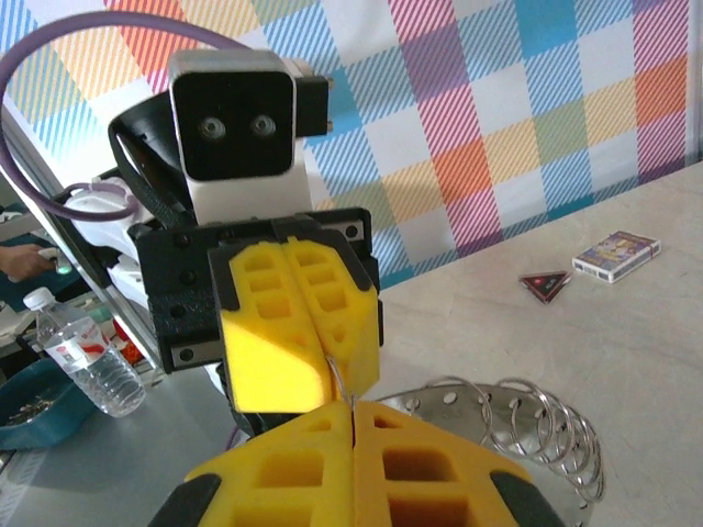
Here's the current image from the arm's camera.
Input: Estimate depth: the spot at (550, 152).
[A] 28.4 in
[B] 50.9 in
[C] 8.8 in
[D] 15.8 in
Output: A
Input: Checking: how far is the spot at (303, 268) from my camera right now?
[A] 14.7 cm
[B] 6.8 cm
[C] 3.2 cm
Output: A
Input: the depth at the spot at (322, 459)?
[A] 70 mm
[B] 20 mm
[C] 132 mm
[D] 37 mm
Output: A
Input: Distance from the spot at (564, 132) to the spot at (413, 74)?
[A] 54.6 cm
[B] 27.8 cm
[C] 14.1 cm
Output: B
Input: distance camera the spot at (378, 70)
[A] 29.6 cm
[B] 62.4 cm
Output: B
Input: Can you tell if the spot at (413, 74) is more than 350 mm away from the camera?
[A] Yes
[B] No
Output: A
